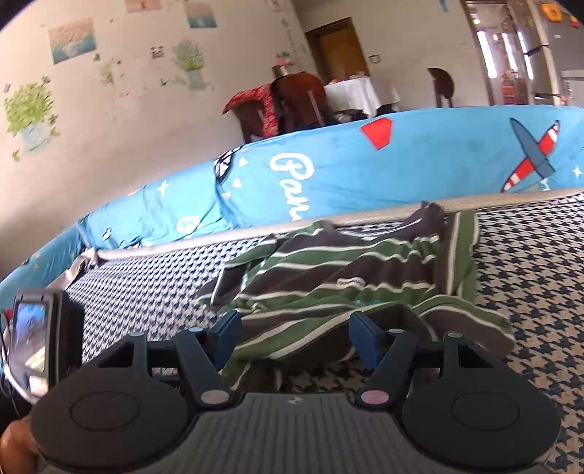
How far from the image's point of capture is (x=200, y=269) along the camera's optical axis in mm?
487

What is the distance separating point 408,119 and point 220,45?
7.012 feet

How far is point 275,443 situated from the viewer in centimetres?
4.4

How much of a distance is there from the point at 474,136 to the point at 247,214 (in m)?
0.465

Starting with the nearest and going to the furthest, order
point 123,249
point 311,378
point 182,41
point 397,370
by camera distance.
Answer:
point 397,370 → point 311,378 → point 123,249 → point 182,41

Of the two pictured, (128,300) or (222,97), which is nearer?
(128,300)

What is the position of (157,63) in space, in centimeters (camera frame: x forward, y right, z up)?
(132.7, -92.4, 128.4)

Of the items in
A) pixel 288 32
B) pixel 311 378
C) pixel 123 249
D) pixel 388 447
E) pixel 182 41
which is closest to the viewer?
pixel 388 447

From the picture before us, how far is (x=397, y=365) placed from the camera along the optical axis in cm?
7.0

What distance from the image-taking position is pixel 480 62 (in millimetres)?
2266

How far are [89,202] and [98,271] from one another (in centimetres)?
76.3

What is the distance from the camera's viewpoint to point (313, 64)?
2.836 metres

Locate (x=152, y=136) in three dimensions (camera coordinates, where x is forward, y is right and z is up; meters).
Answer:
(1.425, -0.884, 0.731)

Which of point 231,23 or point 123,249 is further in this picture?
point 231,23

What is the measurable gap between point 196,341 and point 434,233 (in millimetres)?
298

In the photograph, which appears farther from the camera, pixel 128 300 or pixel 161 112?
pixel 161 112

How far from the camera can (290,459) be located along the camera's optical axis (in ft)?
0.129

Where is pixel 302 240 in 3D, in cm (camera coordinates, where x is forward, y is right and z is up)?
(42.5, 1.3, 2.1)

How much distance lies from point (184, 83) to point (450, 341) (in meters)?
2.080

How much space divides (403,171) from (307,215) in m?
0.197

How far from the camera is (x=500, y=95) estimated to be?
250.5 cm

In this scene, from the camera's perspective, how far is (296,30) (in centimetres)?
251.1

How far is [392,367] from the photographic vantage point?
69mm
